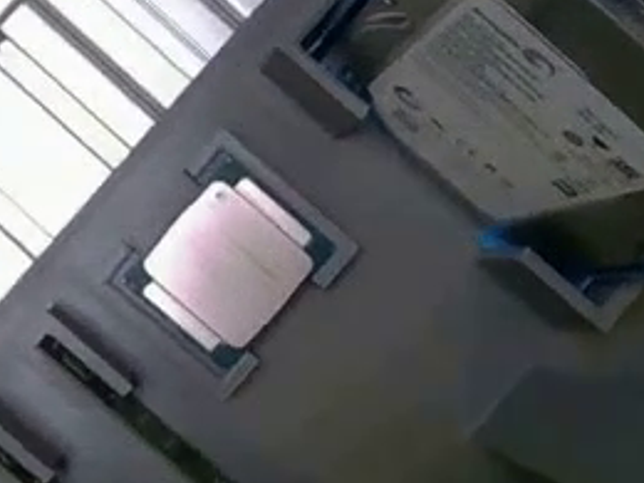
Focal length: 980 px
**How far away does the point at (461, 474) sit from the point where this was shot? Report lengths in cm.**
Approximately 32.7 centimetres.

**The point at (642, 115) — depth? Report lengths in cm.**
Approximately 20.7 centimetres.

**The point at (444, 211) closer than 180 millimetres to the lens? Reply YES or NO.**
NO.

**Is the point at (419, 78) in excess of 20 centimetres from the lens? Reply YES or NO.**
YES.

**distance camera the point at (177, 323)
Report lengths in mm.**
Approximately 302 millimetres.

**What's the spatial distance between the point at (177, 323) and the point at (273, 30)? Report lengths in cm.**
Approximately 10.1 centimetres.

